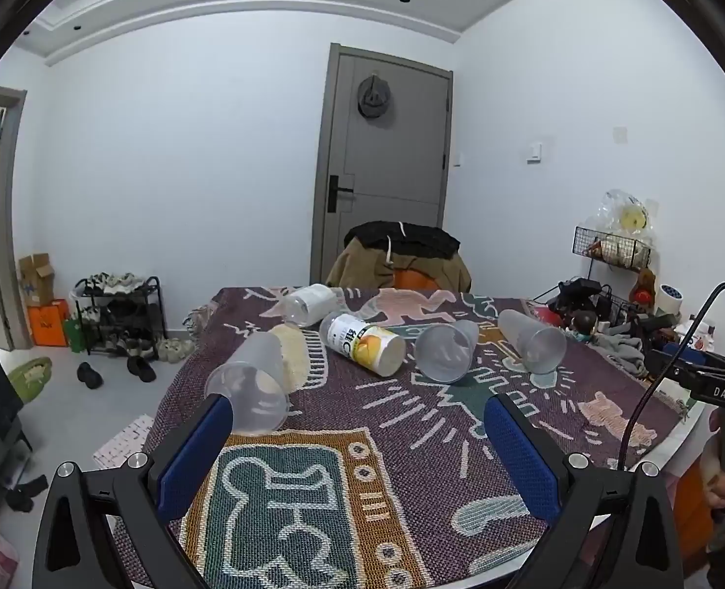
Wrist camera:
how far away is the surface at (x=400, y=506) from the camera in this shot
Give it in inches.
8
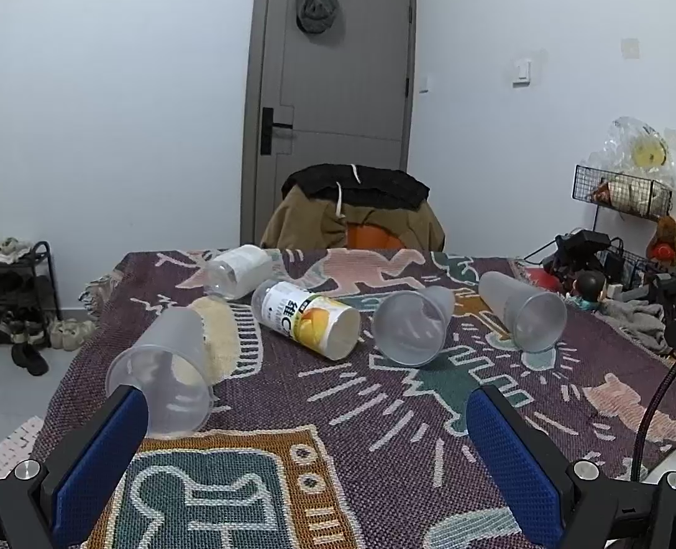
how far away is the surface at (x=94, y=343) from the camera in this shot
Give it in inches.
13
